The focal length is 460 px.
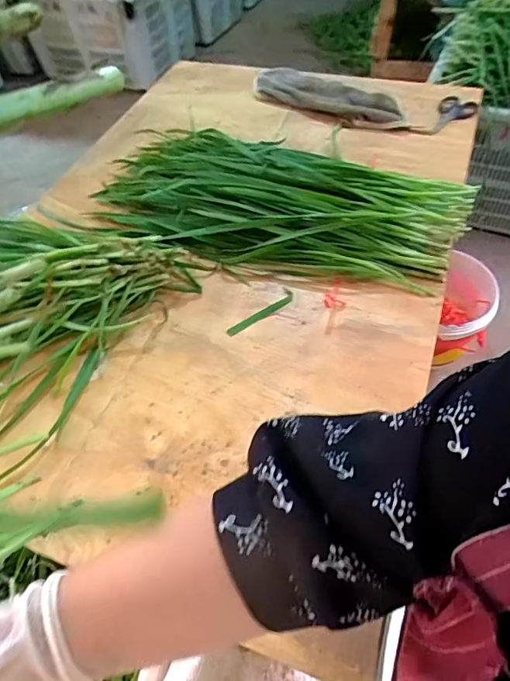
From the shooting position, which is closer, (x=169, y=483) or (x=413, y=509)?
(x=413, y=509)

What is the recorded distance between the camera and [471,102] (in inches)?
32.55

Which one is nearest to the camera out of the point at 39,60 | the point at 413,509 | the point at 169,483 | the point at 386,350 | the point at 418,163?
the point at 413,509

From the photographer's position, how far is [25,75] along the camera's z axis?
2.221 metres

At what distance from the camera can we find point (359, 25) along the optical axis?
7.936 ft

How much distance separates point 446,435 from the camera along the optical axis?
0.195 metres

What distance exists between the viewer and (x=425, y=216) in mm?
575

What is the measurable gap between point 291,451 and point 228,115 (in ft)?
2.520

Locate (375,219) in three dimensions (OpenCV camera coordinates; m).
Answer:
(0.149, -0.150, 0.572)

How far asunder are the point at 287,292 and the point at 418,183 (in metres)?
0.227

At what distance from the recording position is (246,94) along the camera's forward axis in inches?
35.04

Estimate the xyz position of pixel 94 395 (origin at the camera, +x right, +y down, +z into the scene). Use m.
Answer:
(-0.173, 0.060, 0.498)

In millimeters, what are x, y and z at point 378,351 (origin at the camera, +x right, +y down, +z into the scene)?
(136, 12, 509)

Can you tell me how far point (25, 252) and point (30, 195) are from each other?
1466mm

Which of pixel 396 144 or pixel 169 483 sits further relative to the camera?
pixel 396 144

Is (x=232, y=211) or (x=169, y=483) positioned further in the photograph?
(x=232, y=211)

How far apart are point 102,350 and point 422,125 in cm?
65.7

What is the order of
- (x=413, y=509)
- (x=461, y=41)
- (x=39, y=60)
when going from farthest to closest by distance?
(x=39, y=60)
(x=461, y=41)
(x=413, y=509)

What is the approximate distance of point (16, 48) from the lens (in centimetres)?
215.5

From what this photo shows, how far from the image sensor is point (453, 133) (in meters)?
0.779

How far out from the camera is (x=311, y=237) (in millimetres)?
582

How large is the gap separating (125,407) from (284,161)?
0.406 metres

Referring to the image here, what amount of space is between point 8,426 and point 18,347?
0.089m
